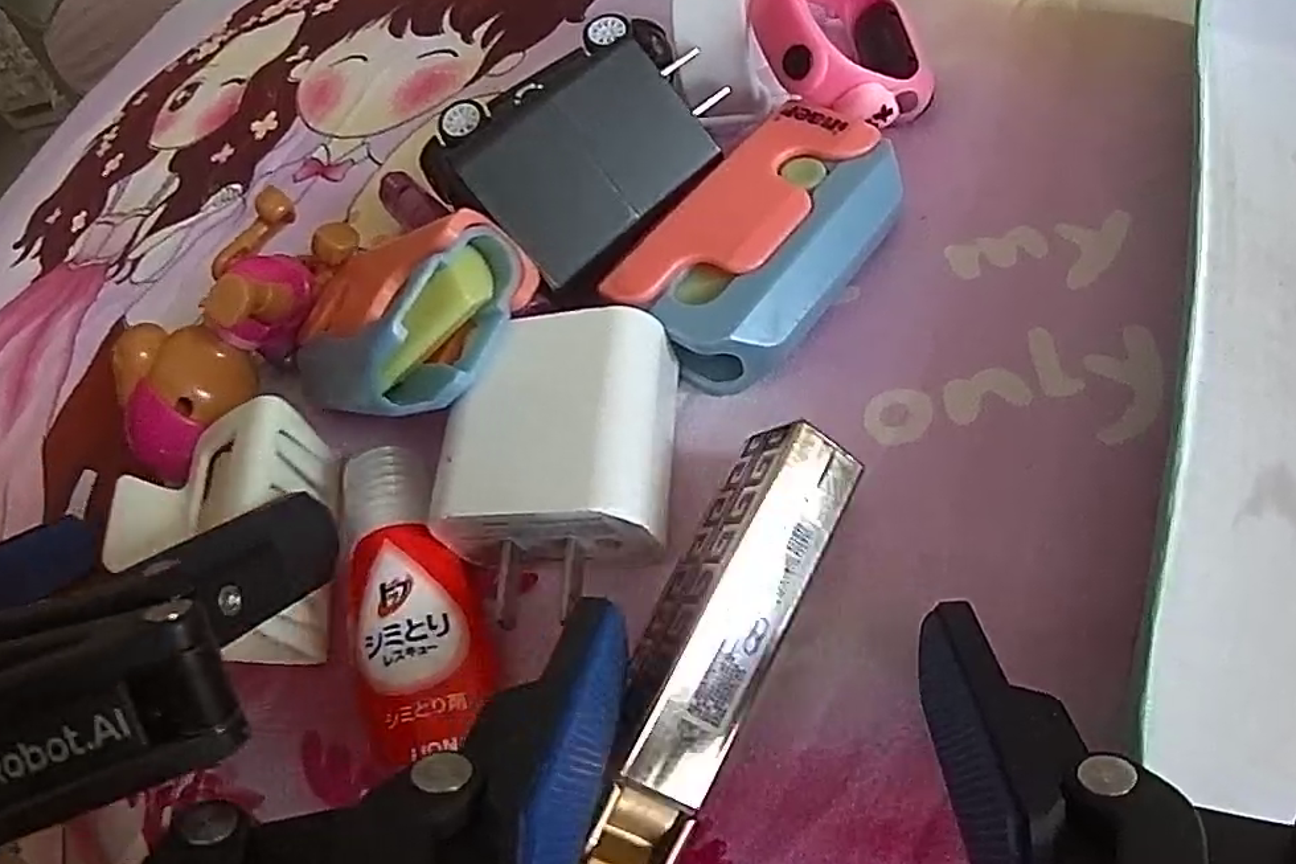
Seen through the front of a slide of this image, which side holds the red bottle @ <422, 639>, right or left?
Left

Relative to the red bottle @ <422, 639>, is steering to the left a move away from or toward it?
Toward

